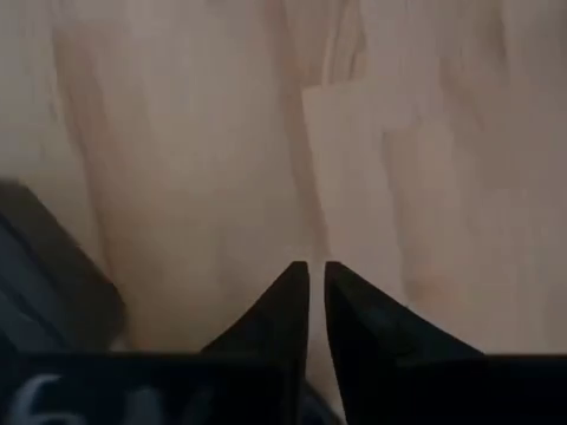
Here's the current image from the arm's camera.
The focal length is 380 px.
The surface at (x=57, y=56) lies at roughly 9 in from the camera.
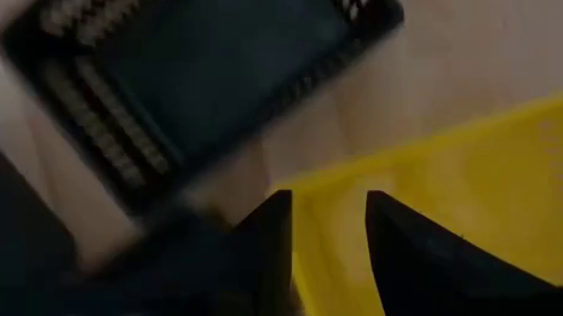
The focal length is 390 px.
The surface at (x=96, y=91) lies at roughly 9 in from the camera.
